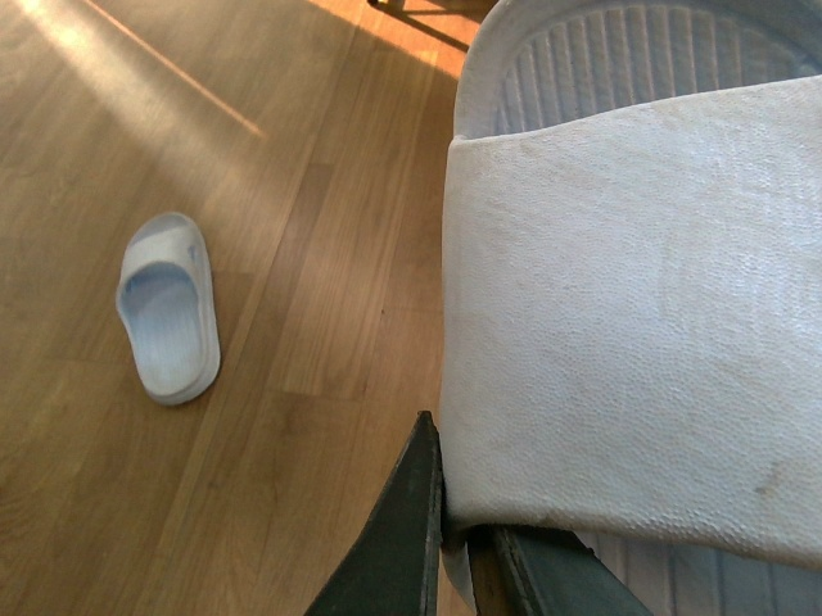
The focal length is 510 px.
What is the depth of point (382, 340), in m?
0.54
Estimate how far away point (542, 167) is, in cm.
8.5
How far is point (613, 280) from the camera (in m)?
0.07
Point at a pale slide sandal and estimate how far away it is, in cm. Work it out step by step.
Location: (163, 291)
Endpoints: (120, 314), (213, 304)
Apparent size = sqrt((213 - 120)^2 + (314 - 304)^2) = 94 px
Real size ≈ 10.0 cm
Distance = focal length * real size / apparent size = 510 * 10.0 / 94 = 54.3 cm
